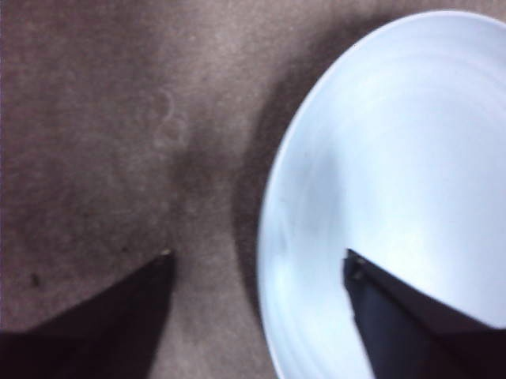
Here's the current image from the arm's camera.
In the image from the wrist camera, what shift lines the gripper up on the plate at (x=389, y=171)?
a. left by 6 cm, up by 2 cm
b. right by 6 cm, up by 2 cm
b. right by 6 cm, up by 2 cm
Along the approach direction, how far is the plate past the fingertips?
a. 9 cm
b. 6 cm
b. 6 cm
